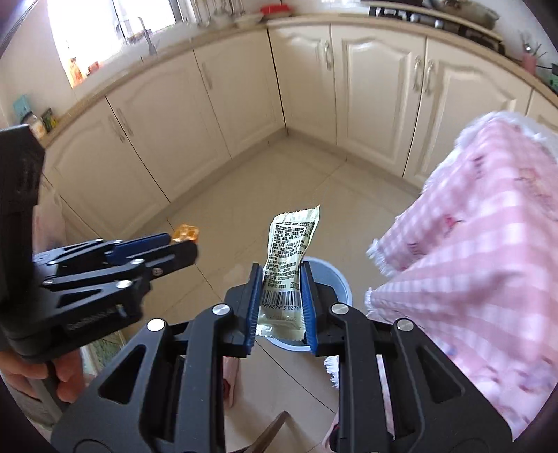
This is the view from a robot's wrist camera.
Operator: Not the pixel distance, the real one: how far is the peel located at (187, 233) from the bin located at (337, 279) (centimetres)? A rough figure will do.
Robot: 45
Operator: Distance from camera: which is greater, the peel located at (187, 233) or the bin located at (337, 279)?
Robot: bin
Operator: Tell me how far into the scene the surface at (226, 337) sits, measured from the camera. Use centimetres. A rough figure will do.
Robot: 7
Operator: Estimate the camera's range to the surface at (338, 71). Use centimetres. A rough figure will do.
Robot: 77
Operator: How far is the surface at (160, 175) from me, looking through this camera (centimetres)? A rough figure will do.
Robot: 94
